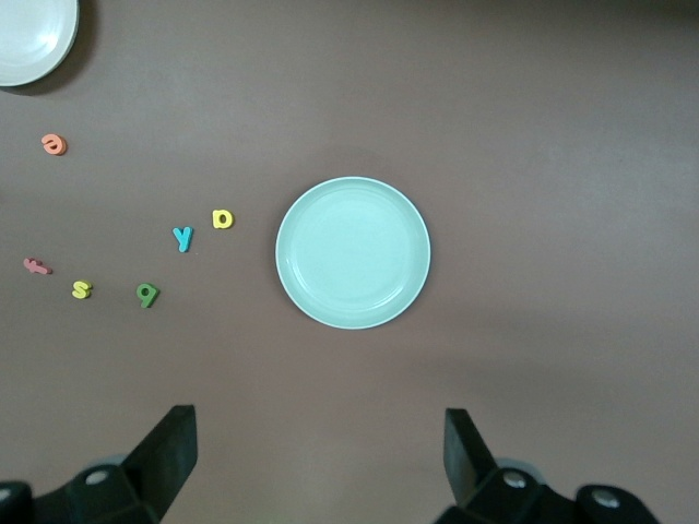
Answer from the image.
Estimate the camera's range to the pale green plate at x=352, y=252. I need it in cm. About 56.2cm.
What's the depth to the spot at pixel x=157, y=194? I need it in cm. About 56.1cm.
dist the pale green plate at x=352, y=252 to the spot at pixel x=284, y=193? I need it in cm. About 11.8cm.
What distance separates the spot at pixel x=649, y=300 from the camera? I need it in cm. About 57.1cm.
